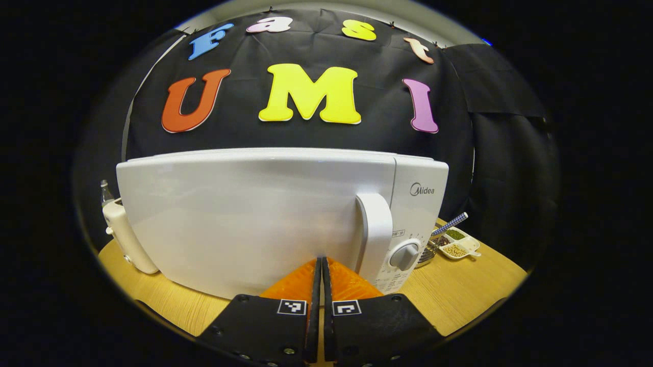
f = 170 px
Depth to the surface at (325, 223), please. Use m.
0.120

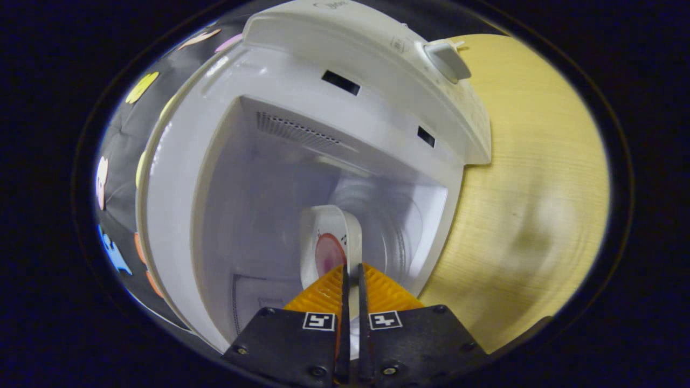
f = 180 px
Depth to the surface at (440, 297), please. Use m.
0.151

